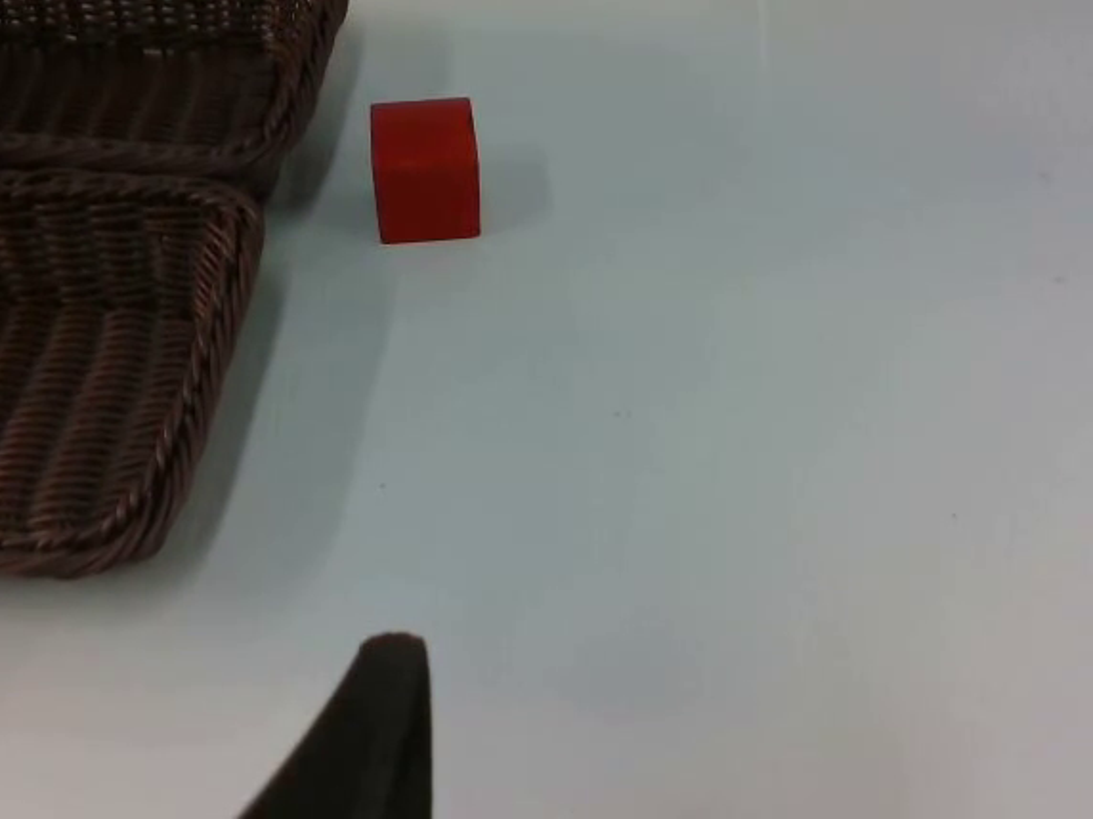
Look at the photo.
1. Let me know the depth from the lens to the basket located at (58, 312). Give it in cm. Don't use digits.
fifty-three centimetres
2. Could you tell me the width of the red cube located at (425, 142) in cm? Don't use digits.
five centimetres
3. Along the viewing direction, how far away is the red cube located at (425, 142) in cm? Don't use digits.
fifty-four centimetres
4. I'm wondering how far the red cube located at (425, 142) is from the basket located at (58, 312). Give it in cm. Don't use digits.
nineteen centimetres
